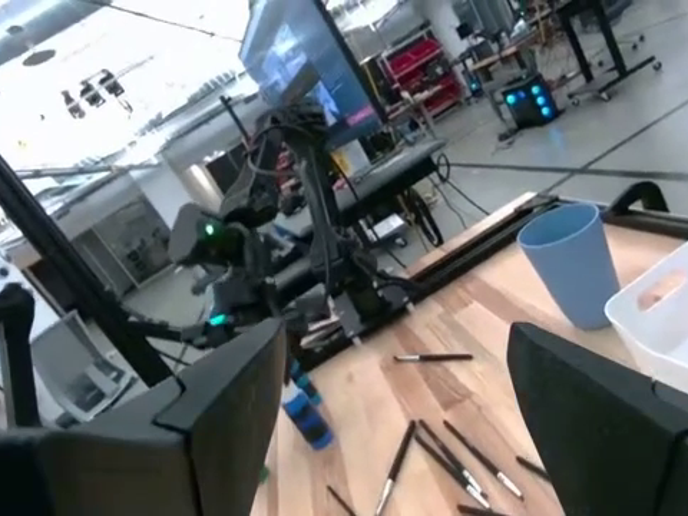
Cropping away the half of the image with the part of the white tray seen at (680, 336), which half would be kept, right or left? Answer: Left
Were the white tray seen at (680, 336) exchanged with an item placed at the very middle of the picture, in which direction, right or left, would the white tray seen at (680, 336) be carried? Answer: Left
